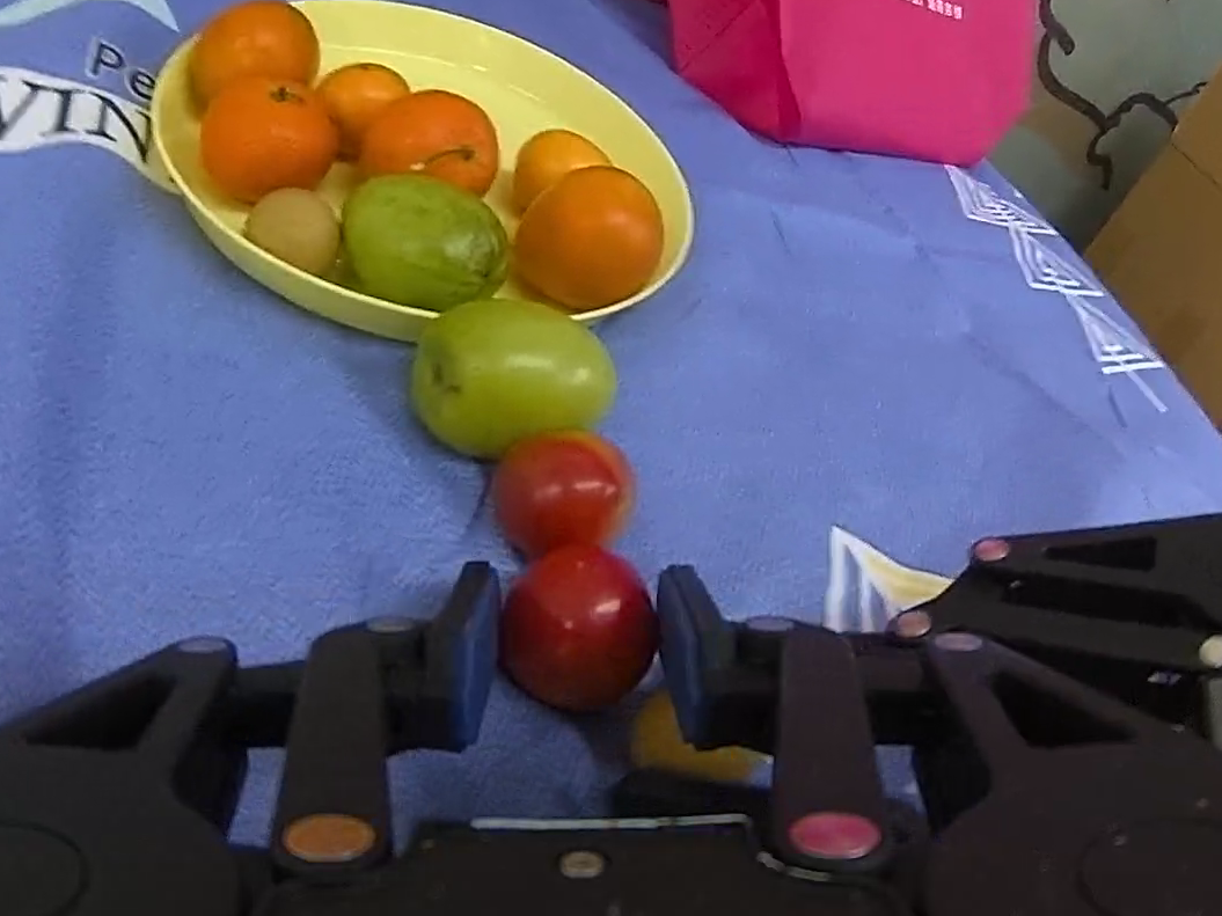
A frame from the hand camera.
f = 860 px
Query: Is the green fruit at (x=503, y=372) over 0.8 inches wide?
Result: Yes
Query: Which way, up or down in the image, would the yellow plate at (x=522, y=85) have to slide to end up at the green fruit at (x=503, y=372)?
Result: Down
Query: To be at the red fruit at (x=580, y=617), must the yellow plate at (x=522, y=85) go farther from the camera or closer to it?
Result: Closer
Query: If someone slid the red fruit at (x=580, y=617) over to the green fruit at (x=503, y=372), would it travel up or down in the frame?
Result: Up
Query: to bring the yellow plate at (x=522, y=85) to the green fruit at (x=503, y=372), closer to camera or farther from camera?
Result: Closer
